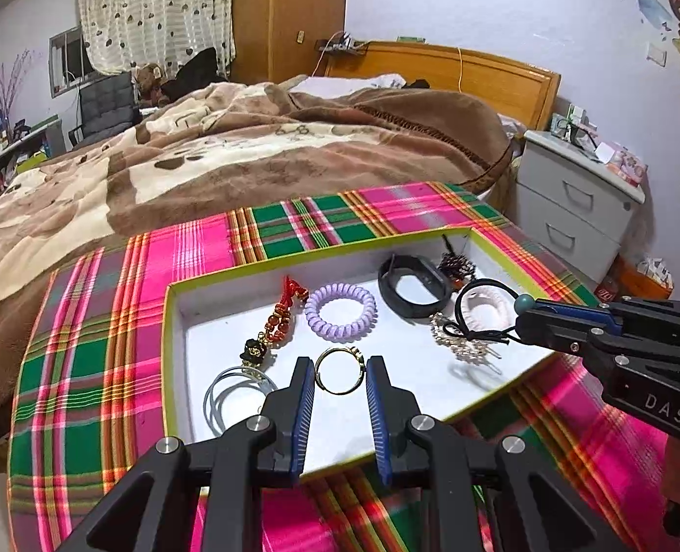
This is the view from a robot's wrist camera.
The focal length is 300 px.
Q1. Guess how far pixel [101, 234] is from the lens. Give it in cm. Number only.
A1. 40.6

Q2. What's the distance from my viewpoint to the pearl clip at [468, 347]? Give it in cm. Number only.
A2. 20.3

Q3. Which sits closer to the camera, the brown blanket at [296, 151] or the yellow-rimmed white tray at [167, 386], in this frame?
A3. yellow-rimmed white tray

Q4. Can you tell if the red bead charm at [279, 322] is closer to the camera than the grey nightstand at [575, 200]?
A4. Yes

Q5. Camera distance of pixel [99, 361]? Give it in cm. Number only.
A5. 17.3

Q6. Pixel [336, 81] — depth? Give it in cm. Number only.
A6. 135.9

